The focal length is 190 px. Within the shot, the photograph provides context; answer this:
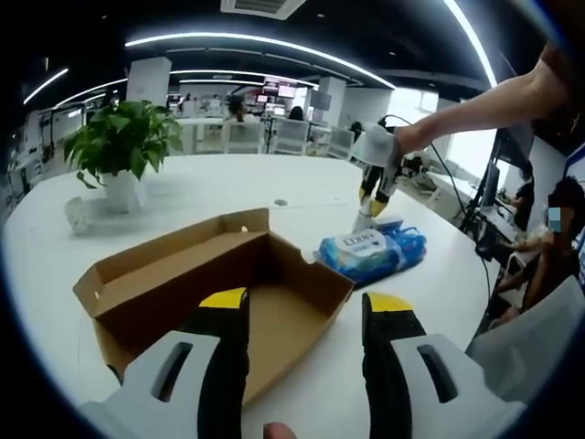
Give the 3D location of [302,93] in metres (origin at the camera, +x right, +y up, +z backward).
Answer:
(0.044, 3.931, -5.605)

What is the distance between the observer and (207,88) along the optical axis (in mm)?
4874

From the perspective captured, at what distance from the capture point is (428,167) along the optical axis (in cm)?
412.1

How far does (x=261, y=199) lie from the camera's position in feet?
1.886

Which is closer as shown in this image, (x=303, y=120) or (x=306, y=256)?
(x=306, y=256)

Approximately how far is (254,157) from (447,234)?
0.971 m

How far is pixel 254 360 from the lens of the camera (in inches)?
7.30

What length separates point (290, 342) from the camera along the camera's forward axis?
0.219 m

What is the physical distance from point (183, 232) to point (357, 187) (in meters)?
0.725

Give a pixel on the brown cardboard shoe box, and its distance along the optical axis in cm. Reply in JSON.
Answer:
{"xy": [215, 279], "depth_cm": 23.4}

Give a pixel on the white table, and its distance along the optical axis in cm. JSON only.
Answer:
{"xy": [311, 187], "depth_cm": 72.6}

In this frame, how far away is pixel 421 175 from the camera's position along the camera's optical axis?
4.126 metres

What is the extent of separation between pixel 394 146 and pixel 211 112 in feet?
19.345

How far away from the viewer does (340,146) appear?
315.2 centimetres

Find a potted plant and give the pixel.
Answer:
[119, 151]

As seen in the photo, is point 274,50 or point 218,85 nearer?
point 274,50

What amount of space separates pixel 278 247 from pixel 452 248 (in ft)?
1.960

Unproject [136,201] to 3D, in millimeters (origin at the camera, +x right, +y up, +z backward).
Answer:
(-453, 29, -392)

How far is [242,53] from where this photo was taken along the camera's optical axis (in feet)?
12.439

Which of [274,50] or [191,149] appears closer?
[191,149]
